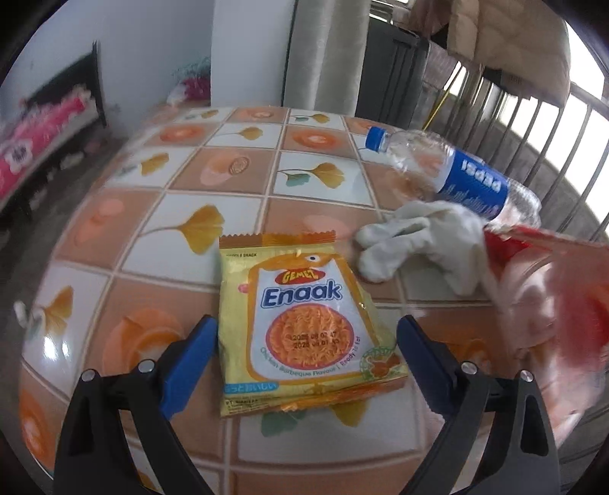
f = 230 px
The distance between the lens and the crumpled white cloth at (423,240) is 15.4 cm.
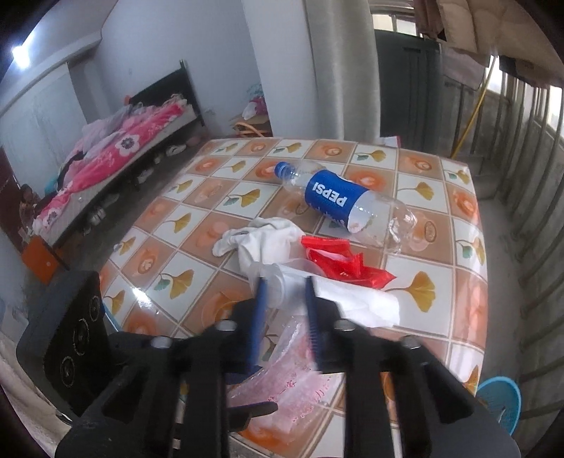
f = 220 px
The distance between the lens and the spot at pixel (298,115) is 92.6 cm.
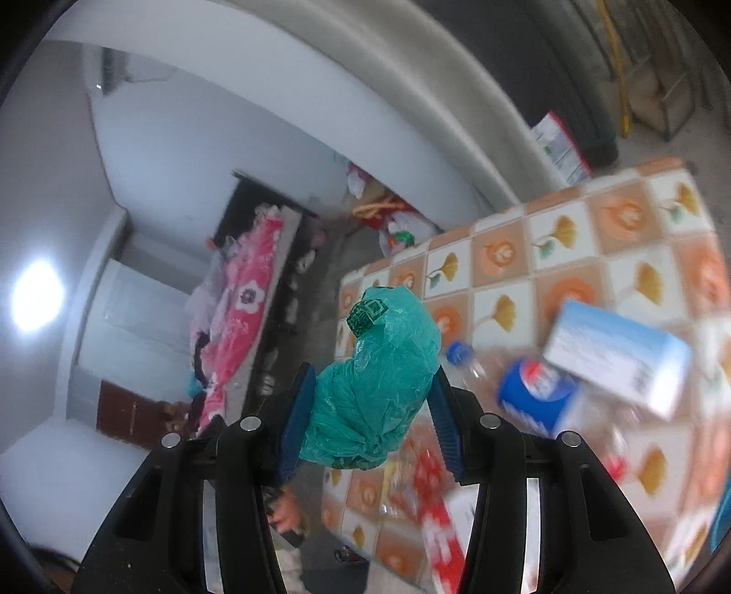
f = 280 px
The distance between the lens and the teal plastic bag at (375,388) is 10.2 cm.
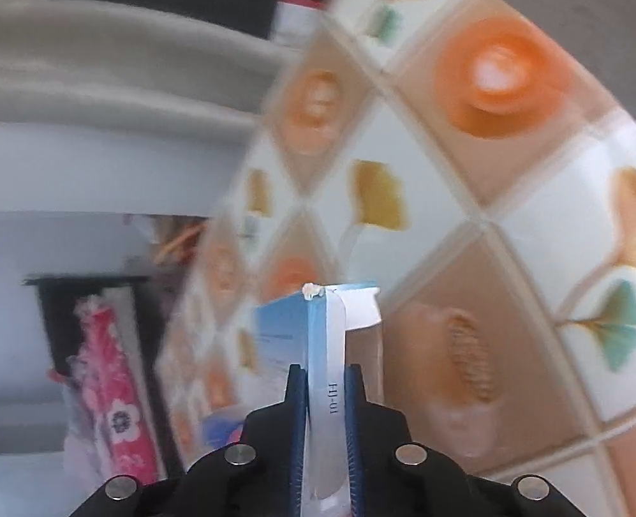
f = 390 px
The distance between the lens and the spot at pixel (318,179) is 25.2 cm.
